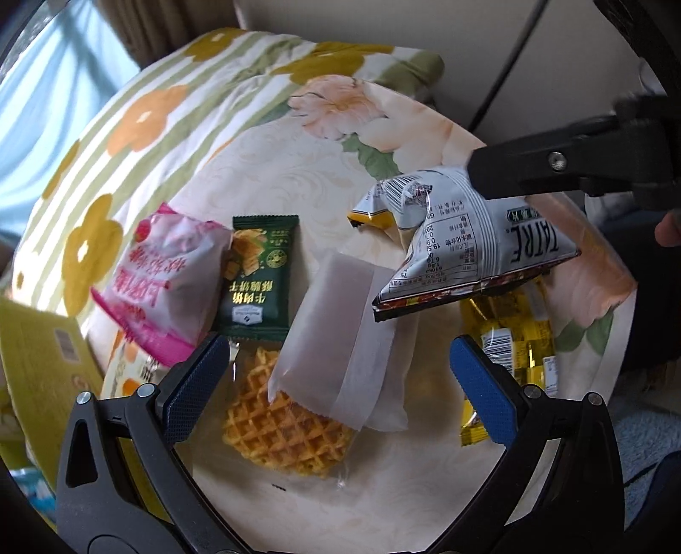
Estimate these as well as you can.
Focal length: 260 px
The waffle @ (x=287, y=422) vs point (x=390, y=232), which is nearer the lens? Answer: The waffle @ (x=287, y=422)
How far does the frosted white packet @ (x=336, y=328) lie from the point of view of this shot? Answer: ~13.1 cm
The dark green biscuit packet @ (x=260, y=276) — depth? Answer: ~16.8 cm
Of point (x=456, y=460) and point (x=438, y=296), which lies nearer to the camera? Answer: Point (x=438, y=296)
